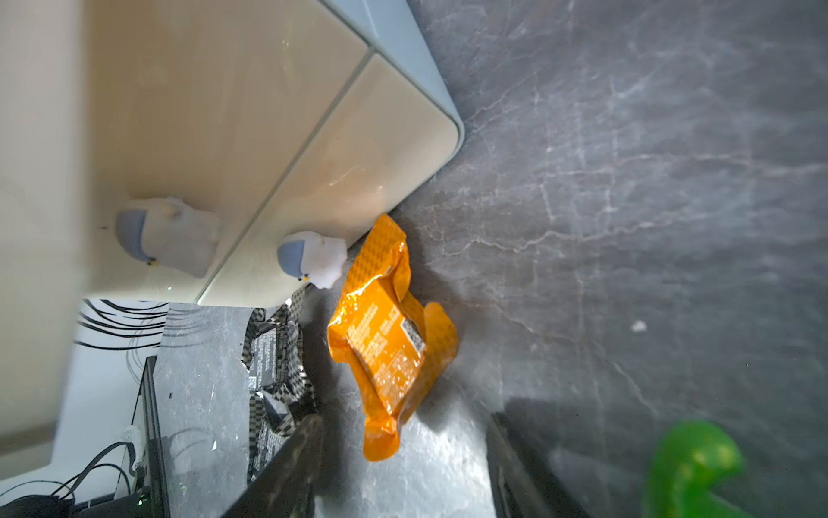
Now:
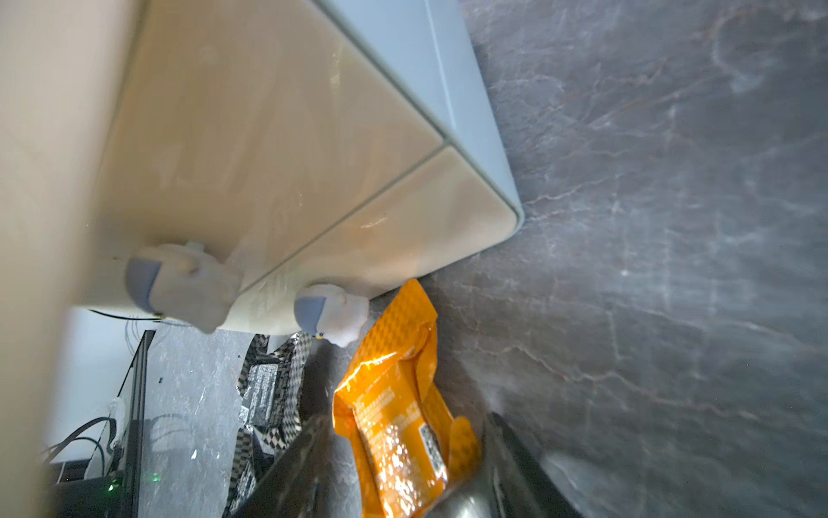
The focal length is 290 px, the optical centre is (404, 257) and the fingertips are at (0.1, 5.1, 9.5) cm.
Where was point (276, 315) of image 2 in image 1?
[268, 284]
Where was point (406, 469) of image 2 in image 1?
[395, 360]
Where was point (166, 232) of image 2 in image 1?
[146, 189]
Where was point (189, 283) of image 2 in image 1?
[174, 226]
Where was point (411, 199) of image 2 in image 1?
[355, 119]
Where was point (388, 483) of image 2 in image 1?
[382, 380]
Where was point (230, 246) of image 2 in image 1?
[209, 204]
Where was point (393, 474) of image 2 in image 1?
[385, 371]
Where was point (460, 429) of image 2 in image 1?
[433, 312]
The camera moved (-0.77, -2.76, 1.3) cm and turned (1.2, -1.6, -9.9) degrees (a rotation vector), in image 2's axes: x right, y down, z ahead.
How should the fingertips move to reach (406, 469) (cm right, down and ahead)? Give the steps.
In image 1: (395, 360)
Lens distortion: small
Corrected for the turn = (395, 360) rotated by (-1.2, 1.6, 9.9) degrees = (385, 364)
Disparity in y = 364 − 469 = -105 px
Pixels from centre = 364 − 257 = 107 px
Depth = (focal length × move down − pixels from centre × move ahead) / disparity = (290 × (-2.76) − 107 × 1.3) / (-105) = (-800.4 − 139.1) / (-105) = -939.5 / (-105) = 8.9 cm
Right of the camera ≈ 0.1 cm
Down from the camera ≈ 6.1 cm
From the fingertips = (right, down, depth) − fingertips = (0.1, 6.1, 8.9) − (0.1, 5.1, 9.5) = (0.0, 1.0, -0.6) cm
If I closed now, would that point be between the fingertips? yes
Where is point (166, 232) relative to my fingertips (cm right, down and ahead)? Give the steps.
In image 1: (146, 189)
Lens distortion: small
Corrected for the turn = (146, 189) rotated by (-1.2, 1.6, 9.9) degrees = (176, 156)
Disparity in y = 156 − 232 = -76 px
Pixels from centre = 156 − 257 = -101 px
Depth = (focal length × move down − pixels from centre × move ahead) / disparity = (290 × (-2.76) − (-101) × 1.3) / (-76) = (-800.4 − (-131.3)) / (-76) = -669.1 / (-76) = 8.8 cm
Right of the camera = (x − centre x) × depth / focal length = (166 − 404) × 8.8 / 290 = -7.2 cm
Down from the camera = (y − centre y) × depth / focal length = (232 − 257) × 8.8 / 290 = -0.8 cm
From the fingertips = (right, down, depth) − fingertips = (-7.2, -0.8, 8.8) − (0.1, 5.1, 9.5) = (-7.3, -5.9, -0.7) cm
If I closed now, would that point be between the fingertips? no
